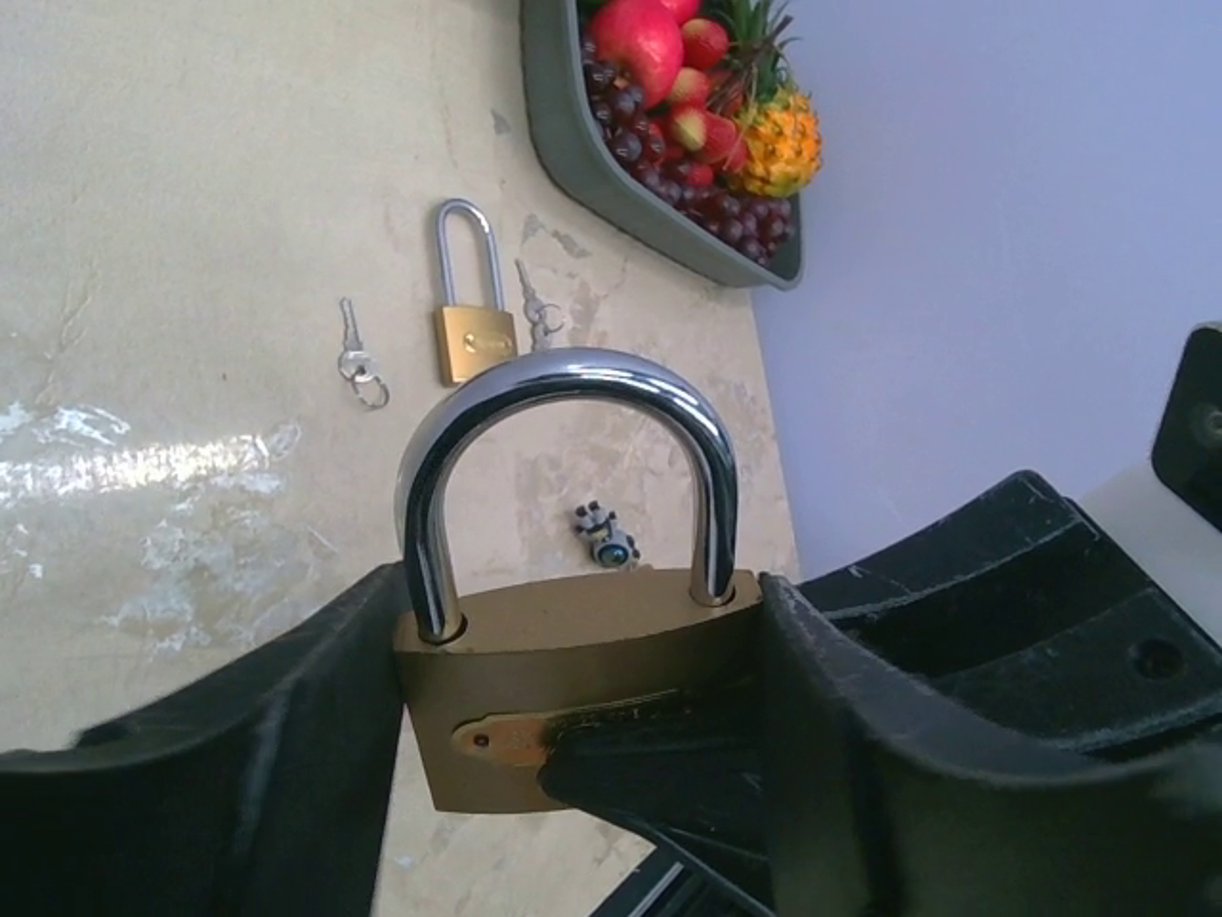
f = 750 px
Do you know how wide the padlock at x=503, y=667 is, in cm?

5.5 cm

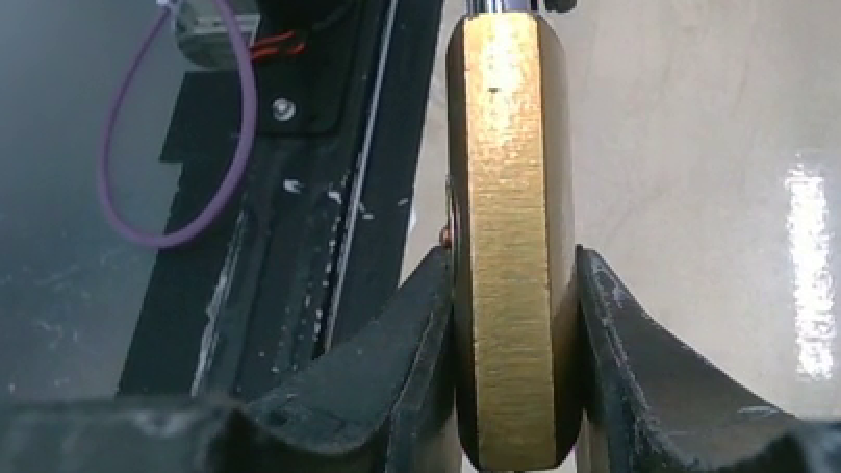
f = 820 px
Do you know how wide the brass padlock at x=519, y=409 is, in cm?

1.5 cm

